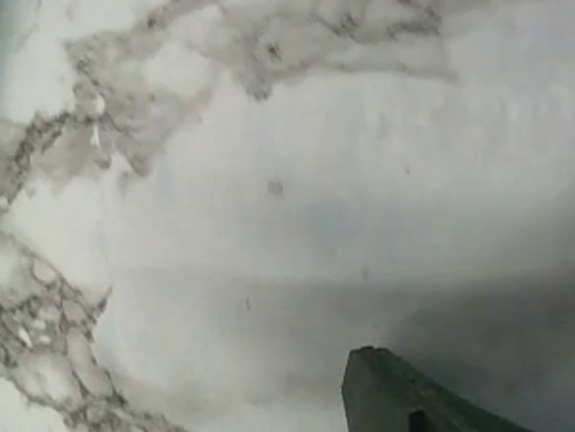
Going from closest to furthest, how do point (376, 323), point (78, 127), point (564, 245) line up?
point (564, 245)
point (376, 323)
point (78, 127)

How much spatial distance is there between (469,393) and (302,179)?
0.179 feet

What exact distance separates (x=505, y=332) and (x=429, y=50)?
52 millimetres

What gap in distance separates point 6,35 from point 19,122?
1.06 inches

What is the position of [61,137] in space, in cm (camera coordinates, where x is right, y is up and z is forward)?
(-6.7, 2.3, 21.5)

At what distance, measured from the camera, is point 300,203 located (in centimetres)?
16.3

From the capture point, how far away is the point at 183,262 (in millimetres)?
190

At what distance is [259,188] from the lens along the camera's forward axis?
16.9 cm

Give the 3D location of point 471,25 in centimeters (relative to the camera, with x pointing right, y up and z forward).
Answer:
(3.1, 3.2, 13.3)

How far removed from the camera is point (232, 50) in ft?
0.551

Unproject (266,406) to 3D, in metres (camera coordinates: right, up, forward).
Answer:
(-0.005, -0.046, 0.179)

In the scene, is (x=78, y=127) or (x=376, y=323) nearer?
(x=376, y=323)

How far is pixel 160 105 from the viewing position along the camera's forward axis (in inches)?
7.33

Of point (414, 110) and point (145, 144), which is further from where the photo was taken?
point (145, 144)

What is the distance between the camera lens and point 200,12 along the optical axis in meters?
0.173

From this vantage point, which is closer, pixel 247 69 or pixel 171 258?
pixel 247 69

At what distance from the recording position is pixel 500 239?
5.35 inches

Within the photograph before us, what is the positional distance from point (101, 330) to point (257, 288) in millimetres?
68

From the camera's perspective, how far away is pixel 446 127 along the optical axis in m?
0.139

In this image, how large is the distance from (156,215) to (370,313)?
0.220ft

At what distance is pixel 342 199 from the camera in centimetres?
15.6

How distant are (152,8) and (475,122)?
87mm

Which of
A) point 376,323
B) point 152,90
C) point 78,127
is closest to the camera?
point 376,323
